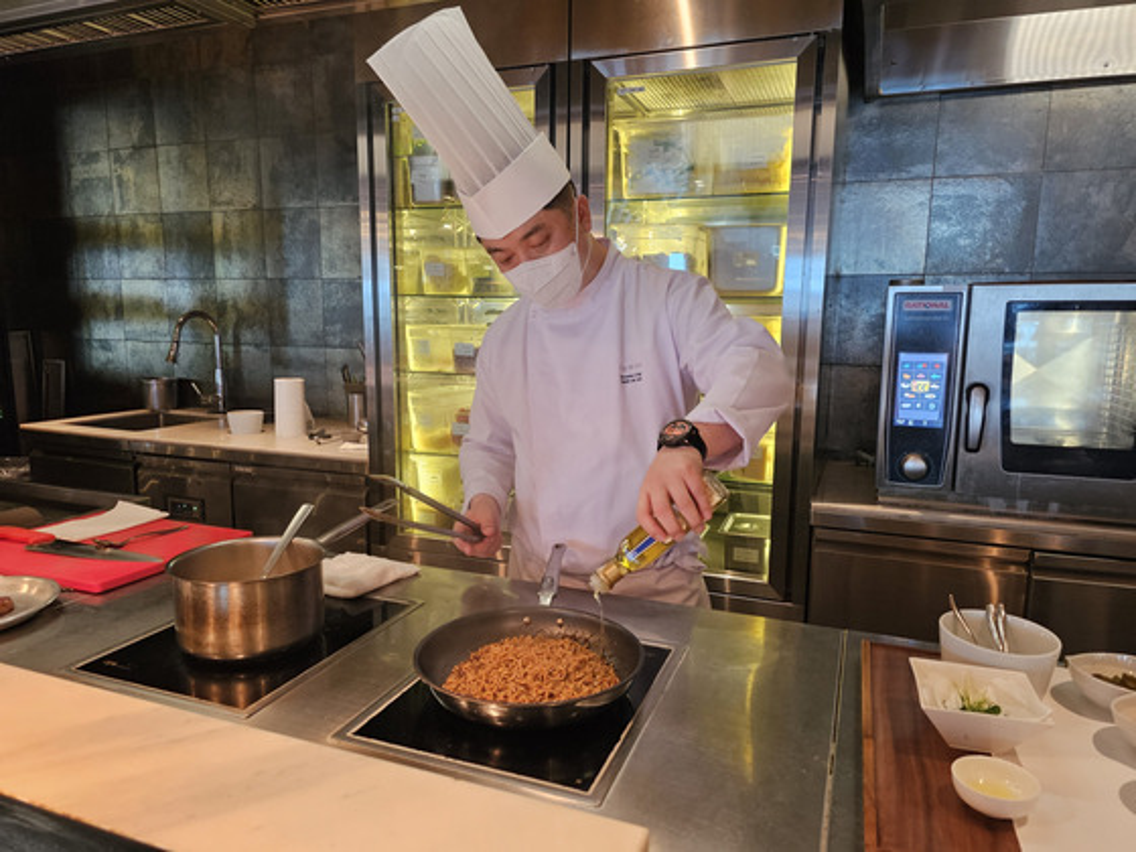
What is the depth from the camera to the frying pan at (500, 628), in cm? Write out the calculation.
Edges: (413, 661), (642, 661)
Physical size parallel to the image plane ≈ 39.0 cm
Apparent size = 642 - 413 = 229 px
Focal length ≈ 750 px
Depth = focal length × physical size / apparent size = 750 × 39.0 / 229 = 127.7 cm
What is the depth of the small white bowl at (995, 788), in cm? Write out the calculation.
Edges: (950, 772), (1037, 800)
Physical size parallel to the image plane ≈ 11.2 cm
Apparent size = √((1037 - 950)² + (800 - 772)²) = 91 px
Depth = focal length × physical size / apparent size = 750 × 11.2 / 91 = 92.3 cm
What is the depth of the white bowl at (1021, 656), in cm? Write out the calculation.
Edges: (938, 619), (1057, 665)
Physical size parallel to the image plane ≈ 21.0 cm
Apparent size = √((1057 - 938)² + (665 - 619)²) = 128 px
Depth = focal length × physical size / apparent size = 750 × 21.0 / 128 = 123.0 cm
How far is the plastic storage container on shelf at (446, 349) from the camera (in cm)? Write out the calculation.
Edges: (403, 341), (481, 342)
Physical size parallel to the image plane ≈ 35.8 cm
Apparent size = √((481 - 403)² + (342 - 341)²) = 78 px
Depth = focal length × physical size / apparent size = 750 × 35.8 / 78 = 344.2 cm
